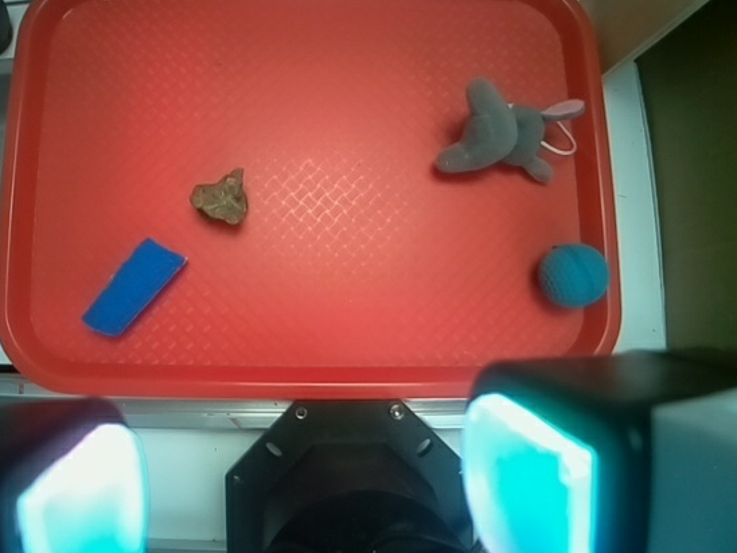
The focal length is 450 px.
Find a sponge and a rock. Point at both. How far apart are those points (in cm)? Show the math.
Sponge: at (133, 288), depth ≈ 28.2 cm
Rock: at (219, 195), depth ≈ 27.2 cm
Difference across the image ≈ 8.1 cm
Depth difference = 28.2 - 27.2 = 1.0 cm
Distance = sqrt(difference across the image^2 + depth difference^2) = sqrt(8.1^2 + 1.0^2) = 8.2 cm
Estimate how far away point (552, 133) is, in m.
0.30
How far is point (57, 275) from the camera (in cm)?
29.5
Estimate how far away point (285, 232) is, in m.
0.30
